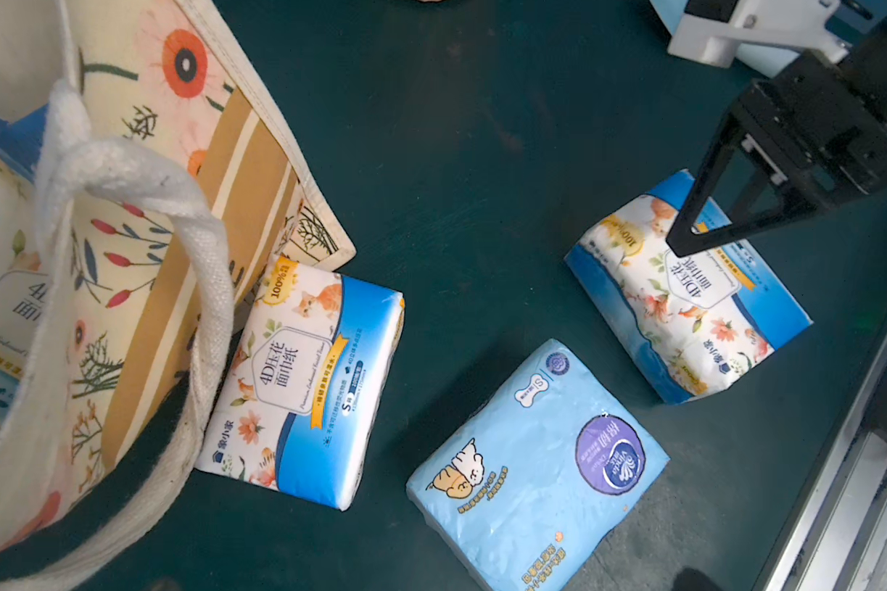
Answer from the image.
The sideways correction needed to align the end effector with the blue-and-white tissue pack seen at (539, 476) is 69 millimeters to the right.
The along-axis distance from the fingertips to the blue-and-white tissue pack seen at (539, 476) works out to 151 millimeters.
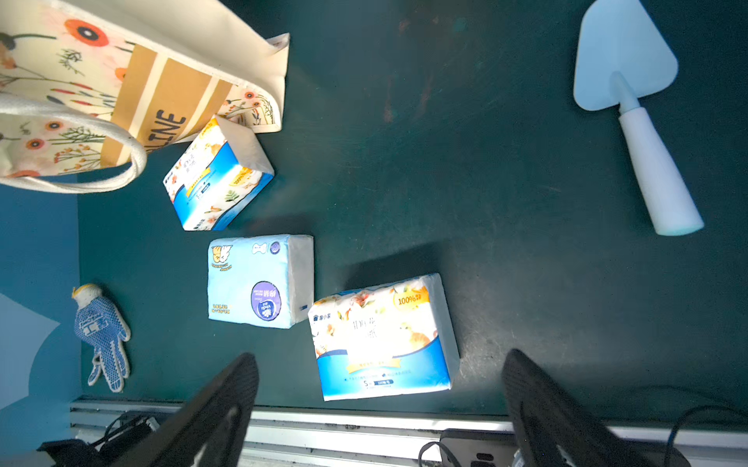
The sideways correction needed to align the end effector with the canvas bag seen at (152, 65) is 243 millimeters to the left.
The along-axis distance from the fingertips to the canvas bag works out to 257 millimeters.
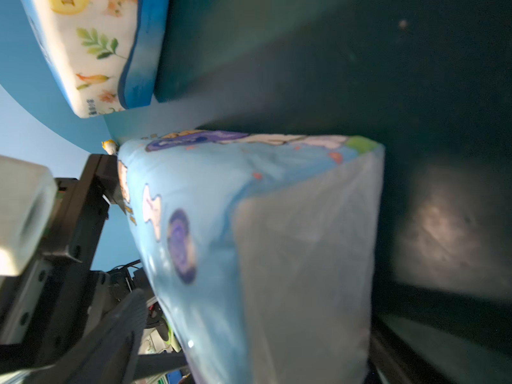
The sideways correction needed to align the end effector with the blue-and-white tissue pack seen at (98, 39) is 83 millimeters to the left.
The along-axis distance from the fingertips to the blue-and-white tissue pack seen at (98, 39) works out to 87 millimeters.
